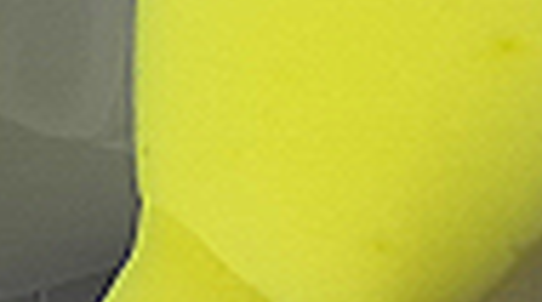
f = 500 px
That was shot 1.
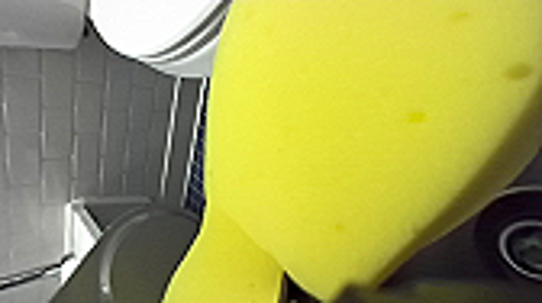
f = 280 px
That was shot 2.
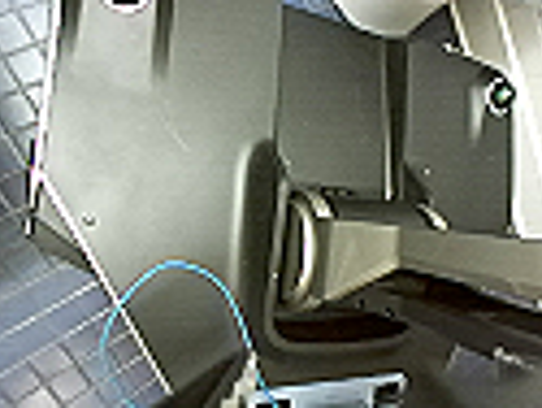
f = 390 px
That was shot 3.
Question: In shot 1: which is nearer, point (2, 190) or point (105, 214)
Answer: Point (2, 190) is closest.

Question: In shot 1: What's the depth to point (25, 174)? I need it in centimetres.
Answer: Around 33cm.

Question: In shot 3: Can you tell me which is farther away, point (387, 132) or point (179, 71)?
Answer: Point (387, 132) is the more distant one.

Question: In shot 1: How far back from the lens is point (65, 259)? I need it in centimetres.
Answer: Somewhere near 37cm.

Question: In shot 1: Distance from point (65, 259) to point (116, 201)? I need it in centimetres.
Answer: Roughly 6cm.

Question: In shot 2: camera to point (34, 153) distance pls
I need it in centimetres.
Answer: About 77cm.

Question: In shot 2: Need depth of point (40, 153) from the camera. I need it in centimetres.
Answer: Somewhere near 78cm.

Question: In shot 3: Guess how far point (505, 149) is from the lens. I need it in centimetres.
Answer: The depth is 57cm.

